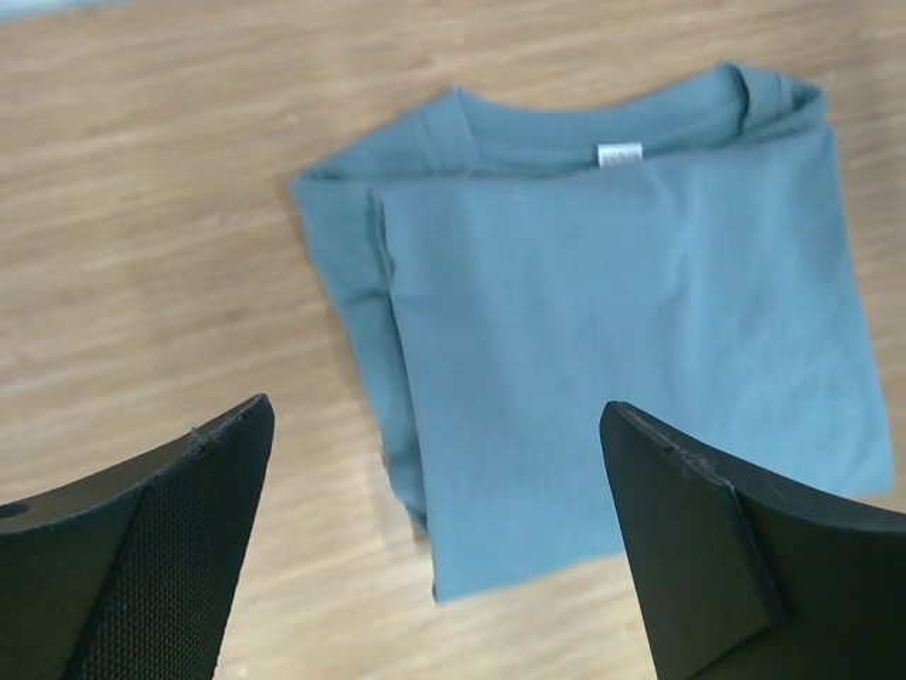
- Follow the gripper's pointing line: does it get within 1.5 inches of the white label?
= nope
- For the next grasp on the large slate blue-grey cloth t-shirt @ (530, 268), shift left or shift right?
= right
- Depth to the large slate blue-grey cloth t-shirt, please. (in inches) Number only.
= 9.9
